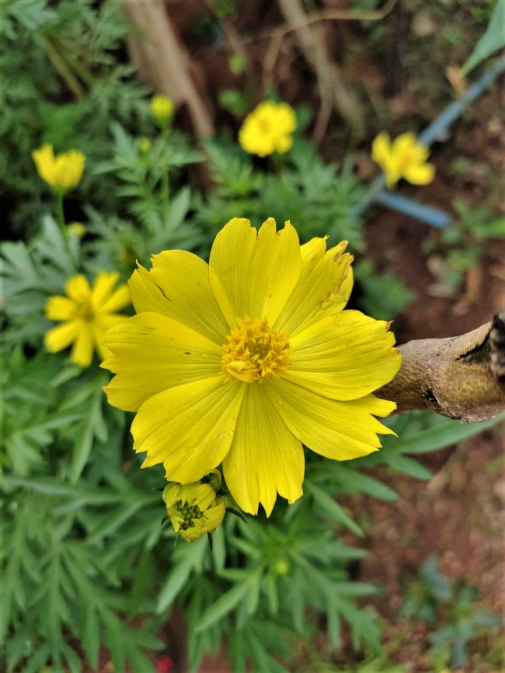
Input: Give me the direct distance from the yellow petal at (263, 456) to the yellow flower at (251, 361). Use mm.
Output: 19
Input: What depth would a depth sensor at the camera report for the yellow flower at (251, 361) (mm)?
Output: 158
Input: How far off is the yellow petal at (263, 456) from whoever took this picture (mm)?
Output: 157
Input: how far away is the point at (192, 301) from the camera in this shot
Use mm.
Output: 156
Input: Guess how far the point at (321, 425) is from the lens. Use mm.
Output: 157
